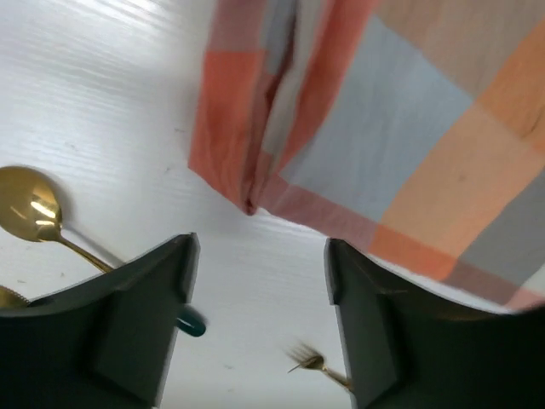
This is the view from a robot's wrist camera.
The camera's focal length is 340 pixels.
[request] Sideways adjustment for the gold spoon at [31, 215], in cm? Answer in a sentence.
[reply] Centering the tool tip on the gold spoon at [31, 215] calls for a sideways translation of 13.9 cm left.
[request] Give the horizontal offset in the image from the fingertips to the cloth at [381, 123]. (in cm) Answer in a sentence.
[reply] Taken left-right from the claw, the cloth at [381, 123] is located 7.4 cm right.
[request] How far forward along the gripper's axis does the gold spoon at [31, 215] sit relative to the gripper's fingertips, in cm? Answer in a sentence.
[reply] To be level with the gold spoon at [31, 215], the gripper must still advance 3.9 cm.
